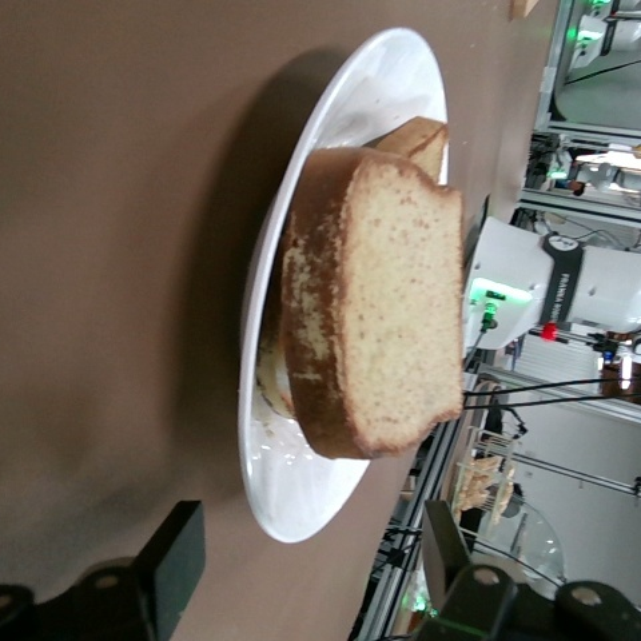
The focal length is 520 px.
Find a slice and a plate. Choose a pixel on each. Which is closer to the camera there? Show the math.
Slice: pixel (370, 326), depth ≈ 16.0 cm
Plate: pixel (387, 83), depth ≈ 20.7 cm
Depths: 16.0 < 20.7
Answer: slice
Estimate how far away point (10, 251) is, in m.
0.105
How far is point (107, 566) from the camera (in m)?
0.114
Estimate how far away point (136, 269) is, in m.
0.139
